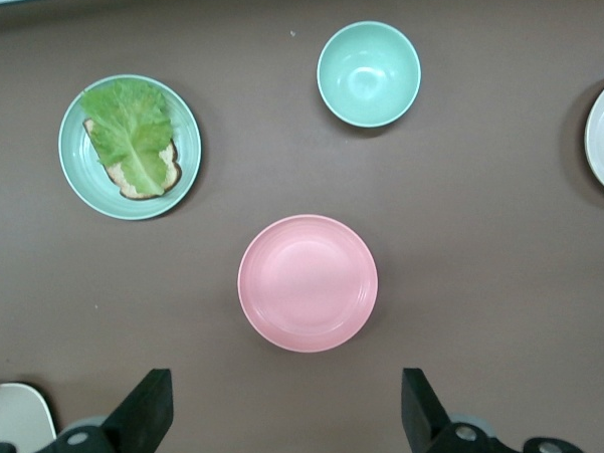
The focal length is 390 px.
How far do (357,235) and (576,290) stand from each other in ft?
1.109

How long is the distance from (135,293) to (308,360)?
0.277m

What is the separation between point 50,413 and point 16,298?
0.181 m

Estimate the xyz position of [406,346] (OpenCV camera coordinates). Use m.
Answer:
(0.157, 0.180, 0.577)

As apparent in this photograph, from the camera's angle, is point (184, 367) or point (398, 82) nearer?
point (398, 82)

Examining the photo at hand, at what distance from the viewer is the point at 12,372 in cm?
60.0

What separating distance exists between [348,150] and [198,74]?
0.789ft

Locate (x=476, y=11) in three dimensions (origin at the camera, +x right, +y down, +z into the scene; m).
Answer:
(0.248, -0.305, 0.544)

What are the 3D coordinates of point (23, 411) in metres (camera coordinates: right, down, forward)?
(-0.420, 0.279, 0.593)

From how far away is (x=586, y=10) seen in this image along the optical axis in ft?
1.768

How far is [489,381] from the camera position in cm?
57.5

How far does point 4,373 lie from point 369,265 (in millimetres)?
576

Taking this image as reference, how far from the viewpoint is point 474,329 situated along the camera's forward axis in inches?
22.51

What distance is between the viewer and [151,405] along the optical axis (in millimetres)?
132

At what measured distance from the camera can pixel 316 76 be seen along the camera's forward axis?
0.557 metres

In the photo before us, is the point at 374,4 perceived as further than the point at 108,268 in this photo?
No

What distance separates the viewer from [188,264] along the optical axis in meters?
0.581

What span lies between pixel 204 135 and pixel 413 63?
0.305m

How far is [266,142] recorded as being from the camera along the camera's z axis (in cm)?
56.6

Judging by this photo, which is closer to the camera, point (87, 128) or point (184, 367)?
point (87, 128)

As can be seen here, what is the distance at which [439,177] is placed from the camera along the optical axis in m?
0.560
